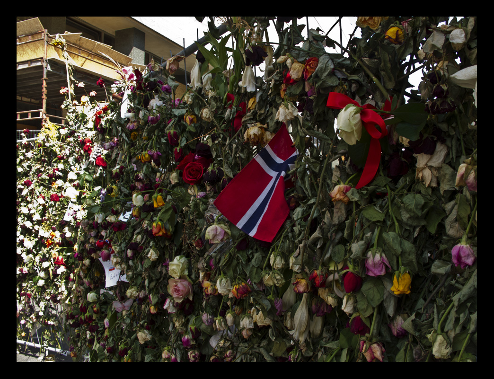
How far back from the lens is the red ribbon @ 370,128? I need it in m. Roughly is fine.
~0.96 m
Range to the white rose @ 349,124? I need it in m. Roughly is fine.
~0.94 m
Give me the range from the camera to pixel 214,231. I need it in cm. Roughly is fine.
~121 cm
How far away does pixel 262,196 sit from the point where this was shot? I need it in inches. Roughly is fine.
~47 in
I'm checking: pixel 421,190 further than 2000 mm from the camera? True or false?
False
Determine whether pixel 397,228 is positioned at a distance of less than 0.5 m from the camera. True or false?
False
